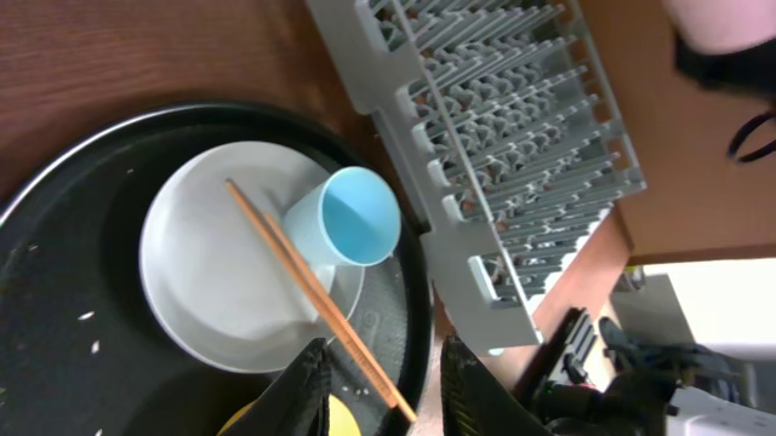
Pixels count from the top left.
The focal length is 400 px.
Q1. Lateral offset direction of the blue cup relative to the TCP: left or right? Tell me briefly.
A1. Left.

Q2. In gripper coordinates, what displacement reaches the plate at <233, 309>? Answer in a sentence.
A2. Move 0.123 m to the left, 0.129 m down and 0.177 m forward.

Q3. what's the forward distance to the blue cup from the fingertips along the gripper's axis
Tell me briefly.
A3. Still 0.218 m.

